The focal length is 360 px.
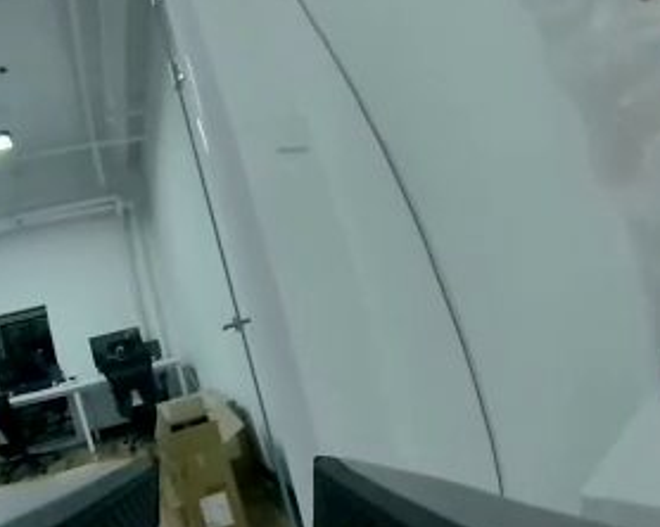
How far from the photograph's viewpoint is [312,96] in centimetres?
86.9

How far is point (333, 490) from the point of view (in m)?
0.08

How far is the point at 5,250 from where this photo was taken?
2944 mm

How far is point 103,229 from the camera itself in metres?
3.56

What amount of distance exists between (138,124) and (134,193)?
90.9 centimetres

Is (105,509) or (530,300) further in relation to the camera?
(530,300)

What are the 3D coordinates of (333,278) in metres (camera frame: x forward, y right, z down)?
(0.874, 0.009, 0.037)

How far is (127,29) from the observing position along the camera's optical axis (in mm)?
2181

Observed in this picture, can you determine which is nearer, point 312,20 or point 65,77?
point 312,20

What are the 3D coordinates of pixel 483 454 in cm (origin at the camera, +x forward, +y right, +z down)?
(63.3, 30.3, 35.1)

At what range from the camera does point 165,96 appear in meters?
2.24

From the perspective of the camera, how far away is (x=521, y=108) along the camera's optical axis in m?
0.49

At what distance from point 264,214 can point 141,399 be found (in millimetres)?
2977

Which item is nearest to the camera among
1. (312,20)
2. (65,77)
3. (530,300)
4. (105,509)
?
(105,509)

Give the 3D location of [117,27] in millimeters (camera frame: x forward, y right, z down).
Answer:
(2095, -1469, -1807)

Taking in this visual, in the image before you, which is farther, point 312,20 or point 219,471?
point 219,471

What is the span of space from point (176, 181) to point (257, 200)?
6.051ft

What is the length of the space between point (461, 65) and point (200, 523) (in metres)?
1.66

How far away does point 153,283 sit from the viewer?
12.101ft

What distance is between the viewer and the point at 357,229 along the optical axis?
848mm

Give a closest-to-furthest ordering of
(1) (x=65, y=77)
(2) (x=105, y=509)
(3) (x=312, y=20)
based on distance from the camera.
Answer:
(2) (x=105, y=509) < (3) (x=312, y=20) < (1) (x=65, y=77)

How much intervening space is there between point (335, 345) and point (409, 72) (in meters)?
0.59

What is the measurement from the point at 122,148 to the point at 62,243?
4.213 feet
